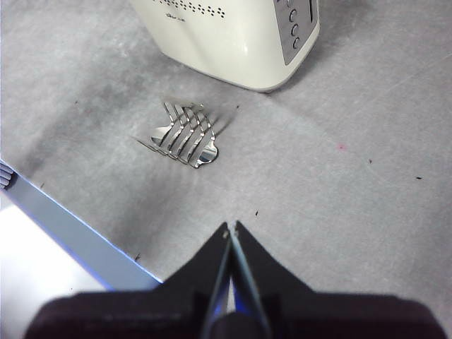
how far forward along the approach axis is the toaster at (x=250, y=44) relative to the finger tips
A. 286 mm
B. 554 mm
A. 286 mm
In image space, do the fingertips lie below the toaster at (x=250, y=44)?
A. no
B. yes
B. yes
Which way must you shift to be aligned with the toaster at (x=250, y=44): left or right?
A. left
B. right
B. right
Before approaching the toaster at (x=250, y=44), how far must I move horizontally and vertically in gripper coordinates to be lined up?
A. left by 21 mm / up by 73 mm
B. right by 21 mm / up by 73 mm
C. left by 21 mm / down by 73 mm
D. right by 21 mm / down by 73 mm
B. right by 21 mm / up by 73 mm
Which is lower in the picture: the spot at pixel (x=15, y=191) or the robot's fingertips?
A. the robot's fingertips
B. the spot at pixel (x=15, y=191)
A. the robot's fingertips
